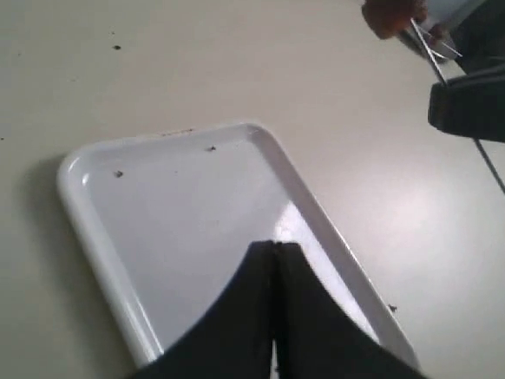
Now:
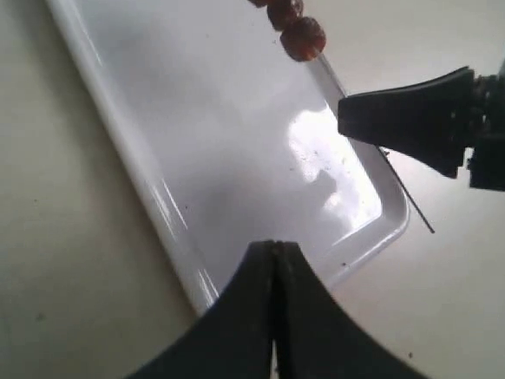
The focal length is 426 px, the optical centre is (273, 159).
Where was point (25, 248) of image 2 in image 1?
out of view
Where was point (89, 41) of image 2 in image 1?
[112, 258]
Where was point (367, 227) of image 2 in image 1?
out of view
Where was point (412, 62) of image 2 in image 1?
[404, 199]
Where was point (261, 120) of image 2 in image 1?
hidden
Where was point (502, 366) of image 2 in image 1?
out of view
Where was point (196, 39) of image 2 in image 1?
[207, 227]
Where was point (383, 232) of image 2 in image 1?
out of view
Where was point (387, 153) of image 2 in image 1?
[393, 309]
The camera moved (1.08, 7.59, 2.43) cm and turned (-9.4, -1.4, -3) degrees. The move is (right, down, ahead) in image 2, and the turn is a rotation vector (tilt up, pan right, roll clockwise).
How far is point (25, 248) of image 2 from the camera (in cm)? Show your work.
Same point in image 1: out of view, so can't triangulate
Depth ≈ 18.3 cm
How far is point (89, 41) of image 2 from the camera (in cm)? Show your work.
Same point in image 1: (112, 258)
Lens distortion: small
With the camera's turn undone = (112, 258) rotated by (9.4, 1.4, 3) degrees = (124, 178)
Disparity in y = 178 - 41 = 137 px
Pixels from centre = 178 - 159 = 19 px
Depth = (focal length · move down - pixels from centre · move ahead) / disparity = (426 · 7.59 - 19 · 2.43) / 137 = (3233.34 - 46.17) / 137 = 3187.17 / 137 = 23.3 cm
